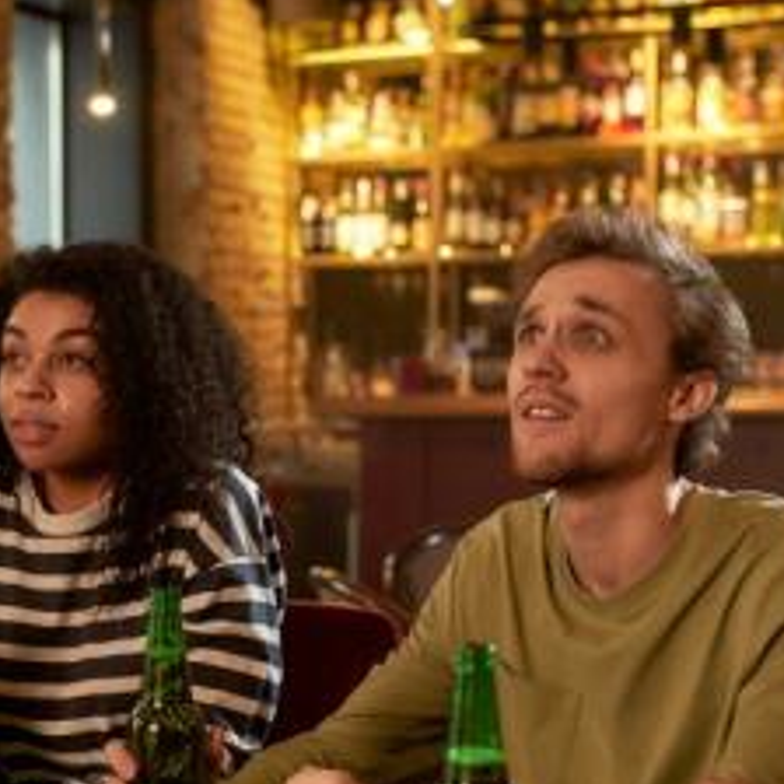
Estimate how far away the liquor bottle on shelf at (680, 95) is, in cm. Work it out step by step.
Edges: (680, 50), (680, 130)
Real span ≈ 29.6 cm
Span in pixels = 130 − 50 = 80 px
Focal length ≈ 2090 px
Depth = focal length × real span ÷ span in pixels = 2090 × 29.6 ÷ 80 = 773.3 cm
